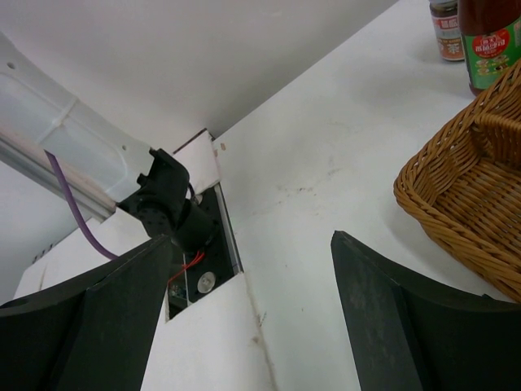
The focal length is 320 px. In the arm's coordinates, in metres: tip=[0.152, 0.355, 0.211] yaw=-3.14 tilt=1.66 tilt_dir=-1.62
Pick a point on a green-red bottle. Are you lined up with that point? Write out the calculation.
Green-red bottle: at (489, 44)
Spot straight below the gripper: (377, 360)
Offset right in the picture ≈ 0.196 m
Offset up in the picture ≈ 0.228 m
Picture right, in the arm's axes = (cos(yaw), sin(yaw)) = (cos(-3.14), sin(-3.14)) = (-1.000, -0.002)
Picture up, in the arm's axes = (-sin(yaw), cos(yaw)) = (0.002, -1.000)
Move = offset right × picture right + offset up × picture up = 0.196 × (-1.000, -0.002) + 0.228 × (0.002, -1.000) = (-0.196, -0.228) m
New position = tip + move = (0.152, 0.355) + (-0.196, -0.228) = (-0.044, 0.127) m
Length of the move = √((-0.196)² + (-0.228)²) = 0.301 m
Lined up (within 0.02 m)? 0.301 ≥ 0.02, so no
